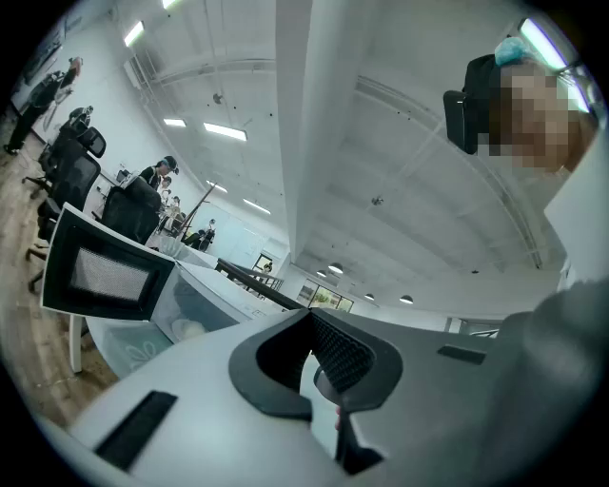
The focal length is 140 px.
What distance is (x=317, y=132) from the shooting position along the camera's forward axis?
1.335 metres

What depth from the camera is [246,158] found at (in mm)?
3723

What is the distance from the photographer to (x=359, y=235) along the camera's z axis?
4.440 m

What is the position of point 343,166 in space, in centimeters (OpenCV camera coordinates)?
(82.0, -156.3, 286.2)

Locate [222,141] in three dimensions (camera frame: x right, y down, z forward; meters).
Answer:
(-2.405, -2.821, 3.319)

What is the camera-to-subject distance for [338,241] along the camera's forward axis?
5.162 metres

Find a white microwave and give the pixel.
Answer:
(205, 296)

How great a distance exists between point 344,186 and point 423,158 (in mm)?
1810

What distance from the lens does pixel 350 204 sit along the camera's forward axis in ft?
12.018

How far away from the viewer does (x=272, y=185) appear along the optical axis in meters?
4.495

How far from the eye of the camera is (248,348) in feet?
0.180

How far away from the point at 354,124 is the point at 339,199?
1936 mm

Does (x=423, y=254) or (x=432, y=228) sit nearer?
(x=432, y=228)

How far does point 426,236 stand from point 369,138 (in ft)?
9.456

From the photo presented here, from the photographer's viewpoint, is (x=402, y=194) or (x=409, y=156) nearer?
(x=409, y=156)

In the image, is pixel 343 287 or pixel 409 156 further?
pixel 343 287

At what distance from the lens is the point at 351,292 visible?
260.95 inches

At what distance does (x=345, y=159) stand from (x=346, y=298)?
19.855 ft
